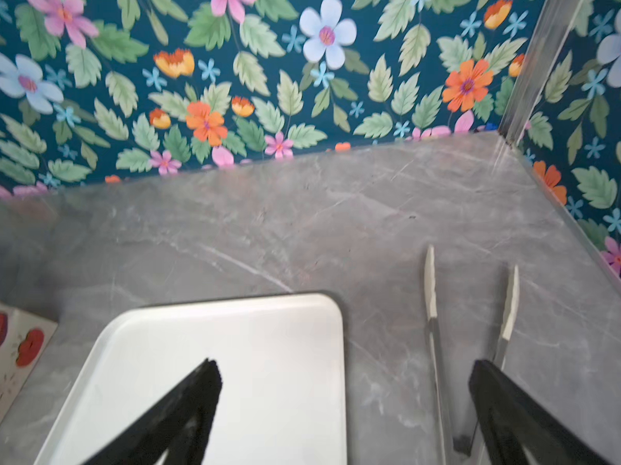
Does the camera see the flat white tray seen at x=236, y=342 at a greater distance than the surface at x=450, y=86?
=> no
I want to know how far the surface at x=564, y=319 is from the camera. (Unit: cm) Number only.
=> 26.1
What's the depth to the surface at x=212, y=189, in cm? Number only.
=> 51.8
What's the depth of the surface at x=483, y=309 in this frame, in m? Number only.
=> 0.287
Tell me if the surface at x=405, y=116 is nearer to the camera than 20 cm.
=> no
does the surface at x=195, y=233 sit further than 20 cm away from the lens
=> yes
